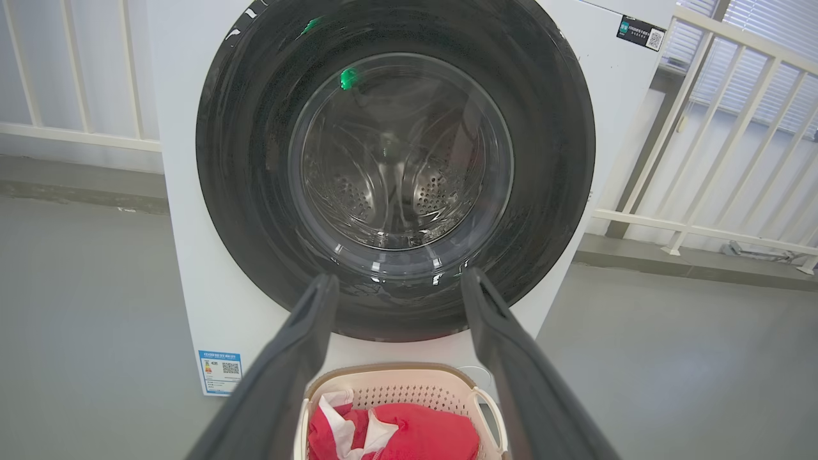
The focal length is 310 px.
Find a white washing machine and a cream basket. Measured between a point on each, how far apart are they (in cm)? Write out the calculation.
White washing machine: pixel (393, 130), depth ≈ 38.9 cm
Cream basket: pixel (432, 385), depth ≈ 52.0 cm
Gap in the image plane ≈ 39.5 cm
Depth gap = 52.0 - 38.9 = 13.1 cm
Total distance = √(gap in the image plane² + depth gap²) = √(39.5² + 13.1²) = 41.6 cm
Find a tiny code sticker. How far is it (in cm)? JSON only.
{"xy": [220, 363], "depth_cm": 48.6}
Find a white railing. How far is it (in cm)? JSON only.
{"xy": [100, 141], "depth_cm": 89.8}
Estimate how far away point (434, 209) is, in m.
0.440
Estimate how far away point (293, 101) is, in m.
0.334
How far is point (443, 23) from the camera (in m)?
0.301
